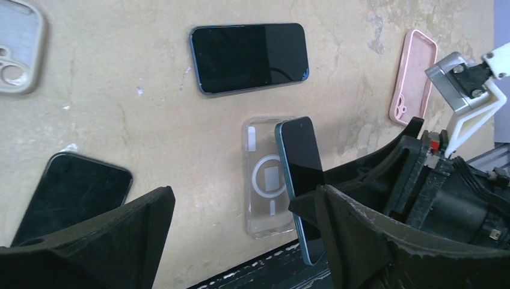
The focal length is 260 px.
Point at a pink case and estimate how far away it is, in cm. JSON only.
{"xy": [413, 87], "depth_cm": 43.2}
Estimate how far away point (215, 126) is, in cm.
29.3
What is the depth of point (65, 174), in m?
0.23
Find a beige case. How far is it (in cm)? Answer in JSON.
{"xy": [21, 22], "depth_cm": 21.3}
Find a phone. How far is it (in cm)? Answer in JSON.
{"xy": [248, 56], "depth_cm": 29.6}
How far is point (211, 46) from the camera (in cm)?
27.6
